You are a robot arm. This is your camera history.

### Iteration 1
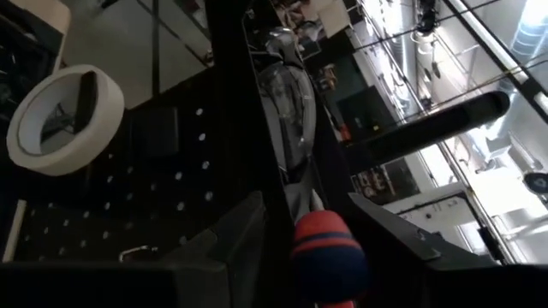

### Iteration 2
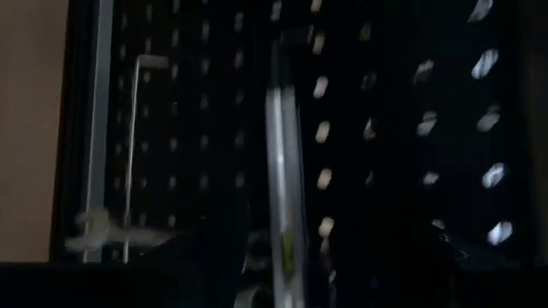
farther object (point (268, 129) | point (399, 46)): Point (399, 46).
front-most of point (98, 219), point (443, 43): Point (443, 43).
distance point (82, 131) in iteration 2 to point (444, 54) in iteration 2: 0.3 m.
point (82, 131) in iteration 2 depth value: 0.3 m.
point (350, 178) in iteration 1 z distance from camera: 0.3 m.
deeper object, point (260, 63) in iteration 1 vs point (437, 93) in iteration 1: Point (437, 93) in iteration 1.
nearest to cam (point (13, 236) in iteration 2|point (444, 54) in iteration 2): Point (444, 54) in iteration 2.
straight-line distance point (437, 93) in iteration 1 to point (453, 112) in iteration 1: 3.6 m.
